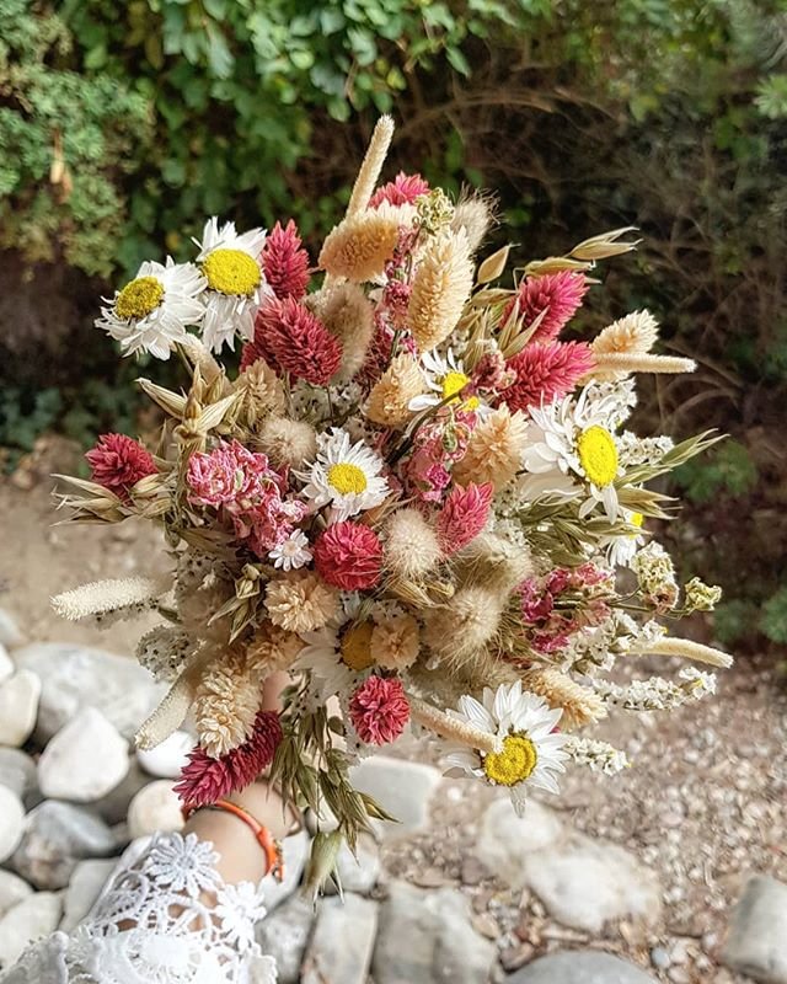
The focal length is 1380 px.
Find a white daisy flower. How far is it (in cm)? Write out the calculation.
Position in the image: (230, 282)
Edges: (230, 348), (231, 223)
Apparent size = √((231 - 230)² + (348 - 223)²) = 125 px
Actual size ≈ 5.2 cm
Distance from the camera = focal length · actual size / apparent size = 1380 · 5.2 / 125 = 57.4 cm
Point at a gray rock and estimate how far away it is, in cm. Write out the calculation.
Position in the image: (89, 686)
Edges: (17, 666), (158, 701)
Apparent size = √((158 - 17)² + (701 - 666)²) = 145 px
Actual size ≈ 11.4 cm
Distance from the camera = focal length · actual size / apparent size = 1380 · 11.4 / 145 = 108.5 cm
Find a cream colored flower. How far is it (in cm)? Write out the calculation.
Position in the image: (300, 602)
Edges: (266, 598), (338, 607)
Apparent size = √((338 - 266)² + (607 - 598)²) = 73 px
Actual size ≈ 2.9 cm
Distance from the camera = focal length · actual size / apparent size = 1380 · 2.9 / 73 = 54.8 cm
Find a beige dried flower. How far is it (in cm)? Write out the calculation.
Position in the image: (440, 289)
Edges: (423, 351), (460, 229)
Apparent size = √((460 - 423)² + (351 - 229)²) = 127 px
Actual size ≈ 5.0 cm
Distance from the camera = focal length · actual size / apparent size = 1380 · 5.0 / 127 = 54.3 cm
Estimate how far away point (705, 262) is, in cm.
115.6
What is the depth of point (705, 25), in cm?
103.6
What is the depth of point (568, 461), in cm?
54.9
